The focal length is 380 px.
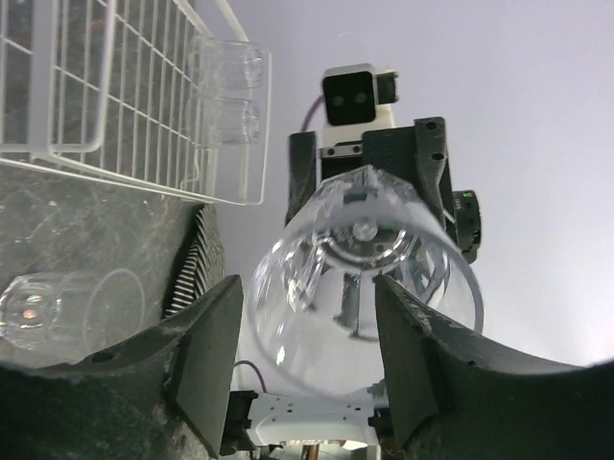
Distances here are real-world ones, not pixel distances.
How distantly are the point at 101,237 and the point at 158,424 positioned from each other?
1.403 feet

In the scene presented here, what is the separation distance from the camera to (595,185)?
0.691 m

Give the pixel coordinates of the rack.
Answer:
(96, 105)

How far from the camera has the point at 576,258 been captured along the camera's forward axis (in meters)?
0.744

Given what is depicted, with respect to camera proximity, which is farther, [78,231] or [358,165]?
[78,231]

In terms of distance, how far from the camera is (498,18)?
0.625 m

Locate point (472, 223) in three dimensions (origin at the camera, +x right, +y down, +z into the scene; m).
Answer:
(0.141, -0.005, 0.331)

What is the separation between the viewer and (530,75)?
2.118ft

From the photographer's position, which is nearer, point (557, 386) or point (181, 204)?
point (557, 386)

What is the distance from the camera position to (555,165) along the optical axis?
689 millimetres

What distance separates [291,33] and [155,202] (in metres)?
0.400

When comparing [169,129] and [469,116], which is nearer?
[169,129]

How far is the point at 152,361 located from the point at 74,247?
0.395 meters

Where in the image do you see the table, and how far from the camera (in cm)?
(91, 230), 41.8 cm

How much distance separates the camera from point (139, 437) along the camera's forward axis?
0.207 feet

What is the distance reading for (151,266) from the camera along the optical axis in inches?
21.33

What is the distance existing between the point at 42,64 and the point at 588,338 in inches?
39.89

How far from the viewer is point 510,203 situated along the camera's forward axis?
2.384ft

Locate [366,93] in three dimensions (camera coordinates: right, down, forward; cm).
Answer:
(4.2, -10.5, 29.0)
